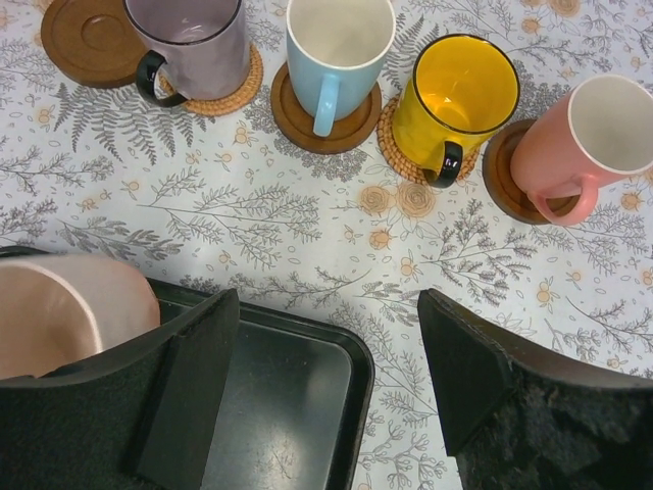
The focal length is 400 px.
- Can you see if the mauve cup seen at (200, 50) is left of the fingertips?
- Yes.
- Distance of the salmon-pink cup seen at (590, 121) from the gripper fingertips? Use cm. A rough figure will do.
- 32 centimetres.
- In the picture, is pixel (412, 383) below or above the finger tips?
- Below.
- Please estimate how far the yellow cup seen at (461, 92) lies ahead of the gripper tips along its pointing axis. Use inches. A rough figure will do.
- 11 inches.
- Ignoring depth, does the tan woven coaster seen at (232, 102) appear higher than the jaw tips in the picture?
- Yes.
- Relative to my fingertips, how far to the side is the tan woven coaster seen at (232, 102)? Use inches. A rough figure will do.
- Left: 4 inches.
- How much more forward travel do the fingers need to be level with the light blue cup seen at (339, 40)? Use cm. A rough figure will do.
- 29 centimetres.
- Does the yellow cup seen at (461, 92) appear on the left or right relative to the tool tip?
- Right.
